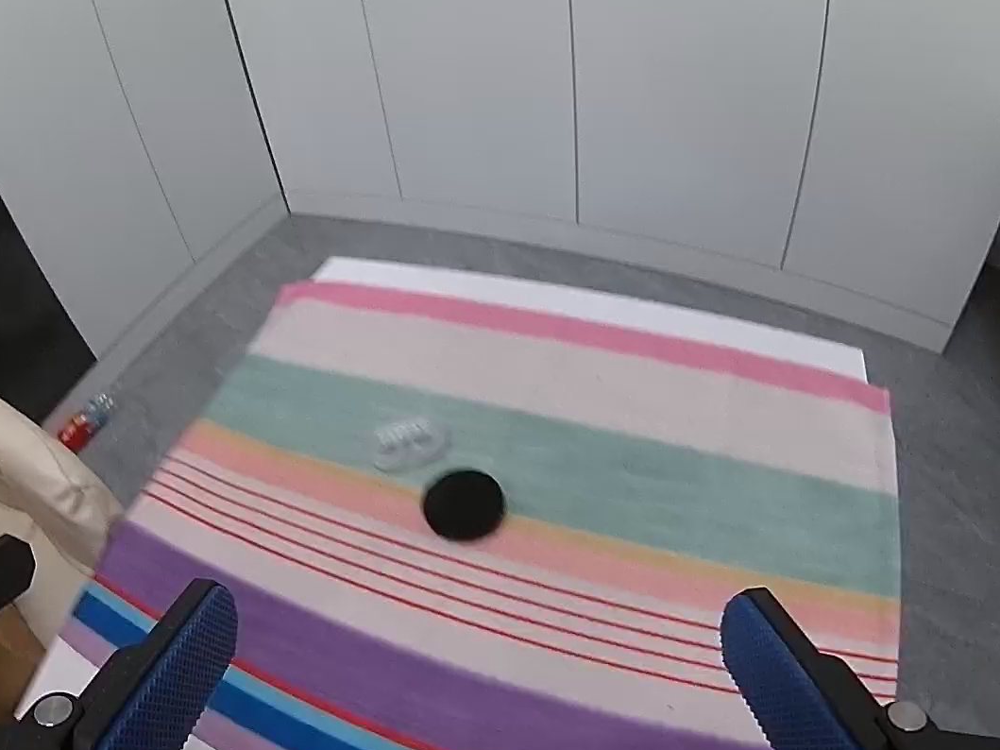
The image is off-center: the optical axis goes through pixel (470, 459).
Input: Where is the black round disc located with respect to the camera? Answer as x, y, z in inches, with axes x right, y down, z forward.
Output: (-0.3, 2.2, 15.0)
